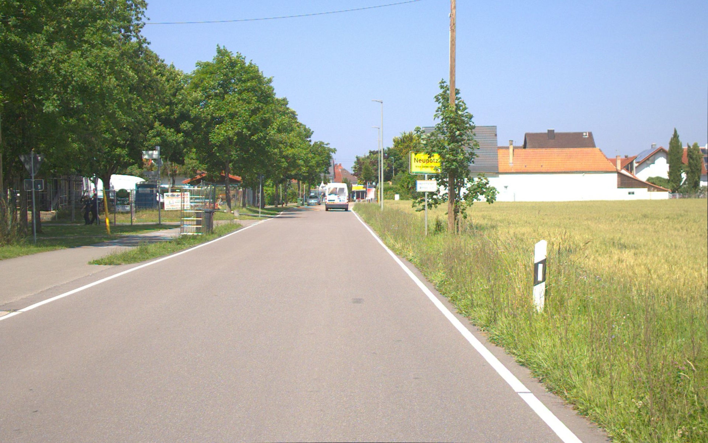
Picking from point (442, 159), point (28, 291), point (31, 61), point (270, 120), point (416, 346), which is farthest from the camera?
point (270, 120)

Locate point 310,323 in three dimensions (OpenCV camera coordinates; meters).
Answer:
(-0.51, 1.30, 15.50)

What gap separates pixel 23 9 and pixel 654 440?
35022 millimetres

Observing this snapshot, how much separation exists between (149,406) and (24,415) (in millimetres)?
904

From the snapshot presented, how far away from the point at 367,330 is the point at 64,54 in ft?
74.7

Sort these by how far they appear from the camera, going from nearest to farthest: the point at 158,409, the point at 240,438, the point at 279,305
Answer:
1. the point at 240,438
2. the point at 158,409
3. the point at 279,305

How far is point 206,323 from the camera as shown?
605 inches

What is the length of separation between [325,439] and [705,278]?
8.67m

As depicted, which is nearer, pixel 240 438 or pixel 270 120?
pixel 240 438

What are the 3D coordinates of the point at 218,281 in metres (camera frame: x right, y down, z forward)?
(-2.38, 1.14, 22.54)

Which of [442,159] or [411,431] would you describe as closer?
[411,431]

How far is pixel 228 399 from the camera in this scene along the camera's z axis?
380 inches

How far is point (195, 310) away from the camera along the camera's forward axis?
17122mm

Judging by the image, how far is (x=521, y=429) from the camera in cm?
839

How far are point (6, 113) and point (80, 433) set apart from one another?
3525cm

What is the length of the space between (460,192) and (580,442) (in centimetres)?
2957

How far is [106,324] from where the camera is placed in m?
15.2

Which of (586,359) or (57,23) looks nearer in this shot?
(586,359)

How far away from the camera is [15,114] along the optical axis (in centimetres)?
4732

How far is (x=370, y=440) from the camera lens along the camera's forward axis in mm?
7990

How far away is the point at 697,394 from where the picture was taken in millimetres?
7787

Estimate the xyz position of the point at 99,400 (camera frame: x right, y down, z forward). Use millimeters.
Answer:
(-1908, 1378, 9576)

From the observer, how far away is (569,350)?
35.1 feet
